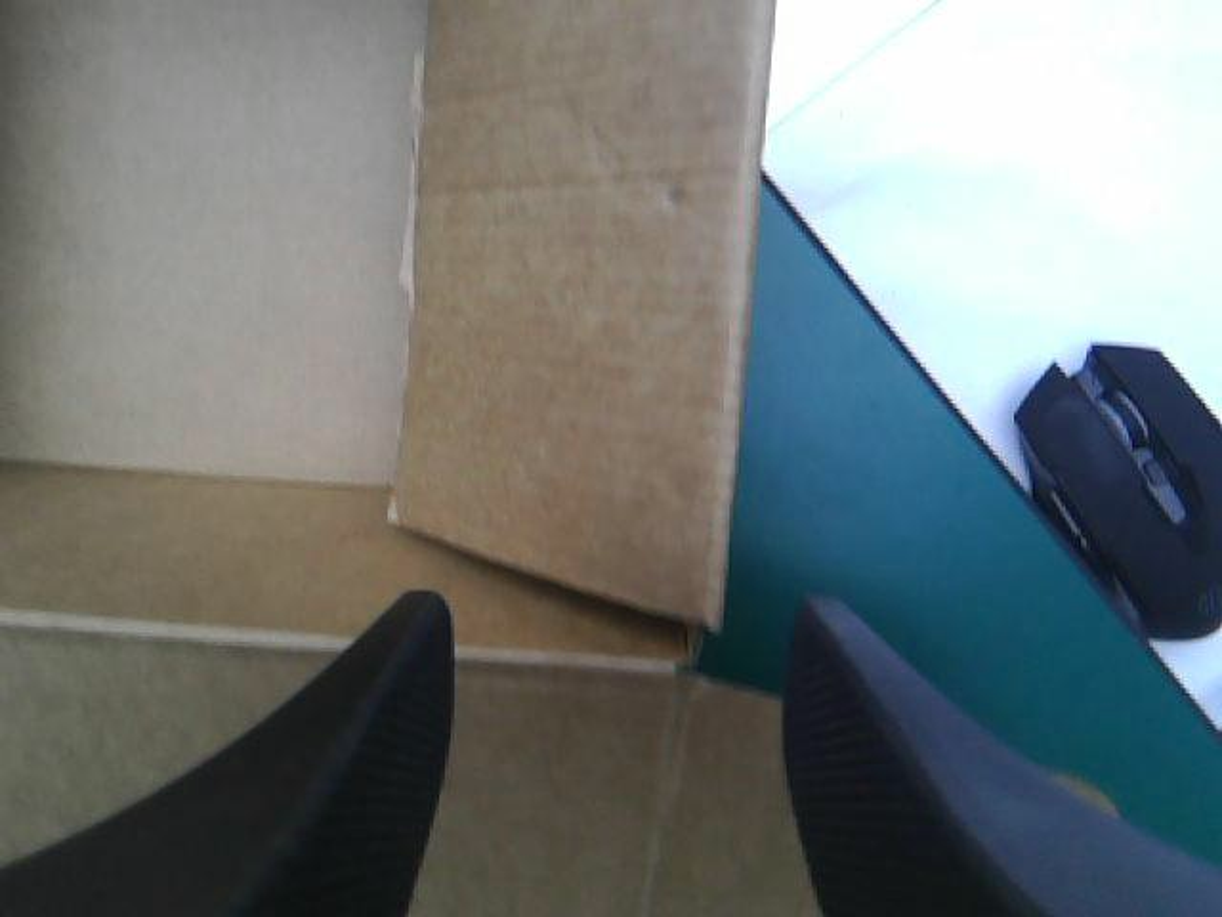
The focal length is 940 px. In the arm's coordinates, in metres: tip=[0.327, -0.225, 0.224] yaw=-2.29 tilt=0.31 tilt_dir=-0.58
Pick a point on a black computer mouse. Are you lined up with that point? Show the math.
Black computer mouse: pixel (1127, 488)
Going straight down, the gripper lands at: (635, 497)
Gap right in the image ≈ 0.160 m
Gap up in the image ≈ 0.001 m
Image right, in the arm's axes = (cos(yaw), sin(yaw)) = (cos(-2.29), sin(-2.29)) = (-0.659, -0.752)
Image up, in the arm's axes = (-sin(yaw), cos(yaw)) = (0.752, -0.659)
Move = gap right * image right + gap up * image up = 0.160 * (-0.659, -0.752) + 0.001 * (0.752, -0.659) = (-0.105, -0.121) m
New position = tip + move = (0.327, -0.225) + (-0.105, -0.121) = (0.222, -0.346) m
Length of the move = sqrt((-0.105)^2 + (-0.121)^2) = 0.160 m
Lined up (within 0.02 m)? 0.160 >= 0.02, so no
